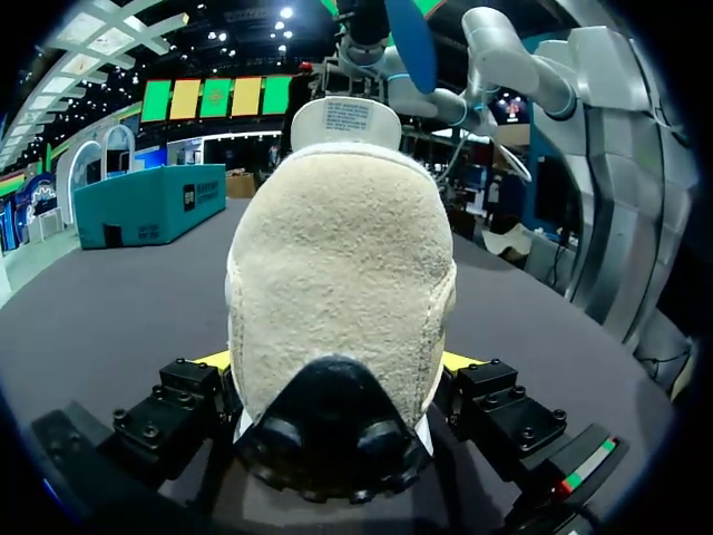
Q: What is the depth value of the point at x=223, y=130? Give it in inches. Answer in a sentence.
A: The point at x=223, y=130 sits 148.0 inches from the camera.
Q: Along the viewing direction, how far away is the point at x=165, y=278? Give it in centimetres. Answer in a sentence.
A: The distance from the camera to the point at x=165, y=278 is 22.3 centimetres.
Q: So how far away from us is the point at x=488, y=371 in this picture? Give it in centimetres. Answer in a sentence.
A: Seen from the camera, the point at x=488, y=371 lies at a depth of 6.8 centimetres.
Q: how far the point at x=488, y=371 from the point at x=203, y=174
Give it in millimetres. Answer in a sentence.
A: The real-world distance between the point at x=488, y=371 and the point at x=203, y=174 is approximately 599 millimetres.
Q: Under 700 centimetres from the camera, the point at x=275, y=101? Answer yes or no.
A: yes
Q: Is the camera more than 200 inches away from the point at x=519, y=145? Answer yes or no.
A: no
